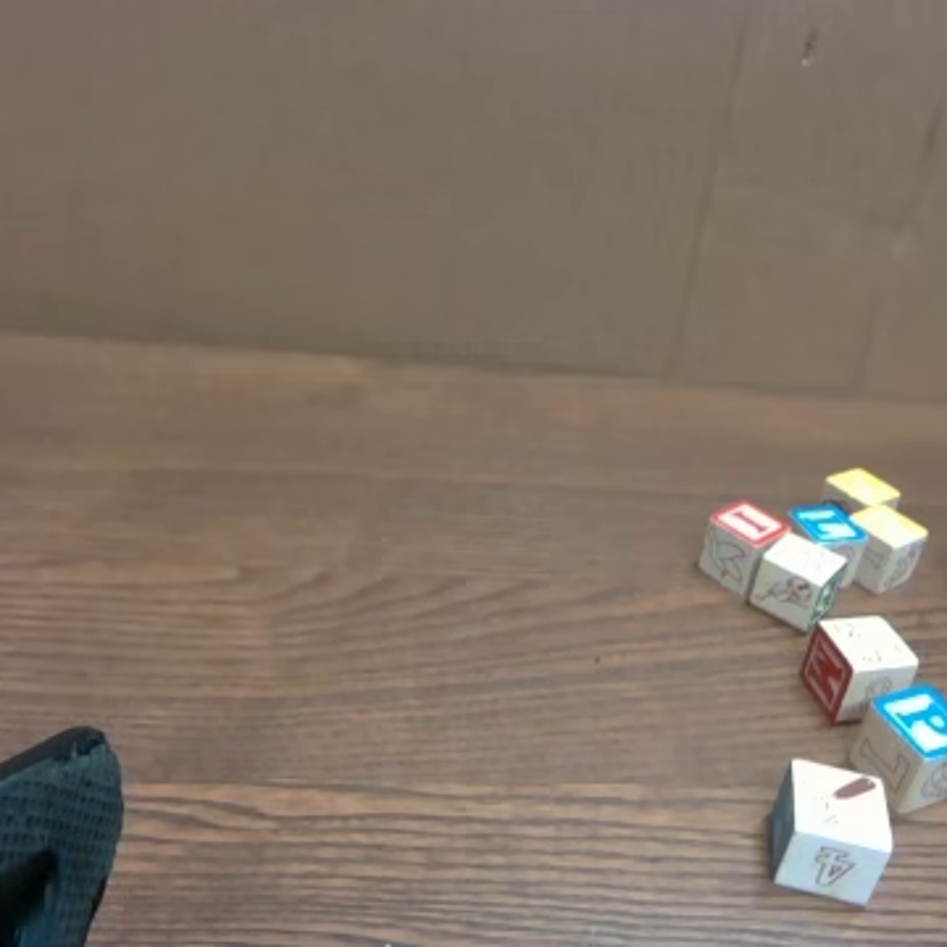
What is the depth value of the block at (832, 843)? Answer: 263 mm
what's the in-plane offset to the block at (832, 843) from the tool tip's line Answer: right 87 mm and down 146 mm
